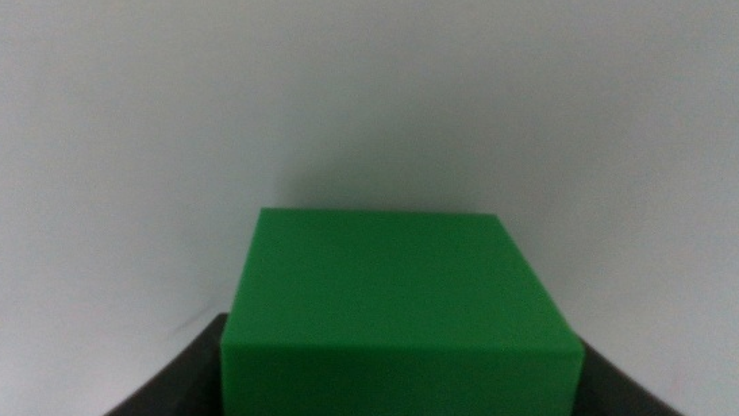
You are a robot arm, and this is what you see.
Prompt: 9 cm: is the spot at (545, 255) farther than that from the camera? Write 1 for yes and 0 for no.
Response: 1

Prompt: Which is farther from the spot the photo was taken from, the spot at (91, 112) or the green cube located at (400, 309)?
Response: The spot at (91, 112).

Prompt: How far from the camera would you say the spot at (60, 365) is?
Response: Depth: 14.0 cm.

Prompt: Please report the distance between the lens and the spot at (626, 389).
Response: 9.0 cm.

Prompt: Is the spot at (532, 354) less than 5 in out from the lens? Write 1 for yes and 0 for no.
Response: 1

